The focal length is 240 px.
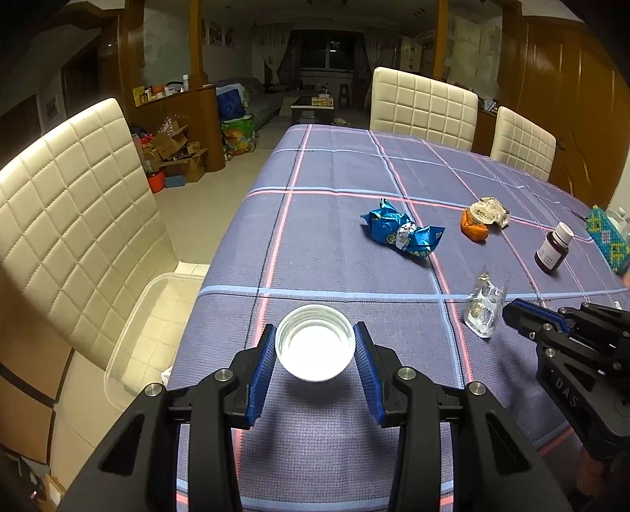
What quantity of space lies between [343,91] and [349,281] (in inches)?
248.61

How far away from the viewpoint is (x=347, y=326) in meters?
0.12

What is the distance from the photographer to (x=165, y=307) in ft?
1.42

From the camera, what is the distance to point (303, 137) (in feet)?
1.60

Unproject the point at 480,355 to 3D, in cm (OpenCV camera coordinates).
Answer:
(13.5, 7.3, 15.4)

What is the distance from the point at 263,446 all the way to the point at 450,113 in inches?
37.17

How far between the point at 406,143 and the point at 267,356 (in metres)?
0.59

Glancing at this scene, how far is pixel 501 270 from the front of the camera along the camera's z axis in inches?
8.73

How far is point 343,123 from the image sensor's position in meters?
3.33

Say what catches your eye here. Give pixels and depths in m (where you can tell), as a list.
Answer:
- crumpled blue wrapper [401, 232]: 0.220 m
- clear plastic bin [145, 315]
- white round cap [315, 347]: 0.118 m
- blue checked tablecloth [335, 196]: 0.304 m
- colourful beaded box [606, 240]
- blister pack [483, 310]: 0.166 m

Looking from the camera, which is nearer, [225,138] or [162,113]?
[162,113]

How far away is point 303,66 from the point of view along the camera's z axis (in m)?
4.38

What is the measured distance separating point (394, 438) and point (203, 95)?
238.8 centimetres

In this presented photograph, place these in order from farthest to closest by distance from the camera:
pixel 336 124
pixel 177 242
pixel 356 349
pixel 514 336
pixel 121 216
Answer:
pixel 336 124 > pixel 177 242 > pixel 121 216 > pixel 514 336 > pixel 356 349

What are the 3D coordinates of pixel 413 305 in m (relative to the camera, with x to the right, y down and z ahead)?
(0.082, 0.032, 0.190)

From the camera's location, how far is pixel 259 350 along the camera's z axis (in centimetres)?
9.4

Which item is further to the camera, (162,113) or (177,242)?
(162,113)

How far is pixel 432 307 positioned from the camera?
188 millimetres
